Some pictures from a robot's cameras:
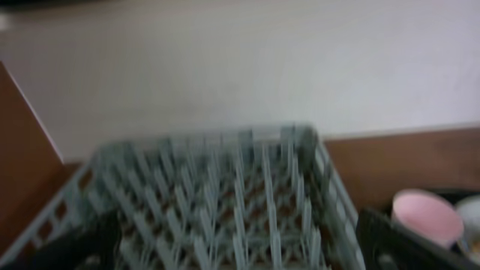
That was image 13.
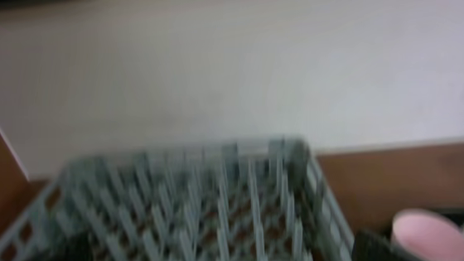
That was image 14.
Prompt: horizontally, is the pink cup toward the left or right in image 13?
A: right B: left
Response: A

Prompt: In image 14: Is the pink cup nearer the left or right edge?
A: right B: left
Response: A

